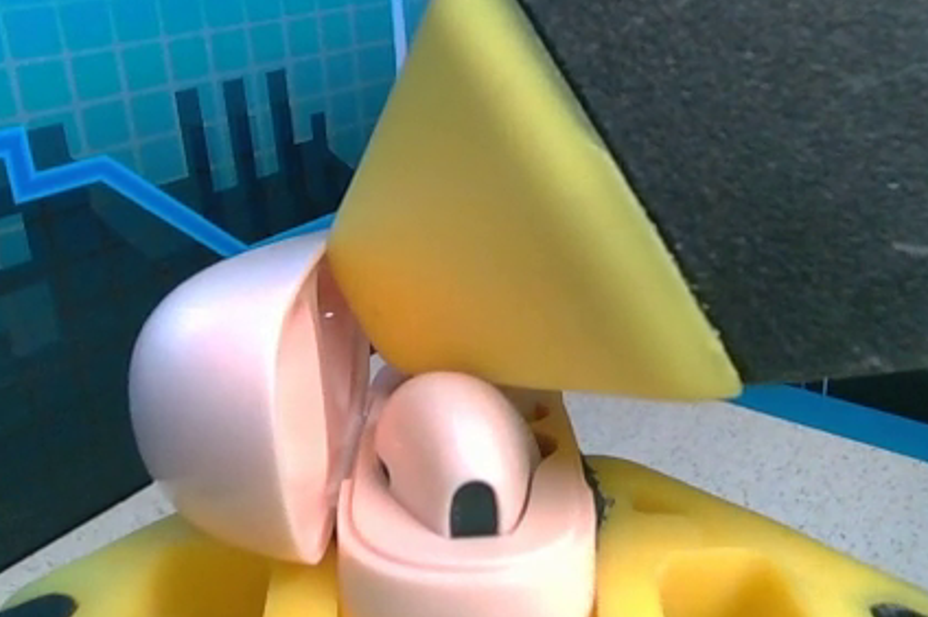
Let me know the depth of the lid.
6.3 cm

What does the pink earbud measure across?
1.5 cm

Find the distance between the pink earbud and the camera.
6.4 cm

How much distance separates the camera from the pale pinkish charging case at pixel x=270, y=438?
6.1 cm

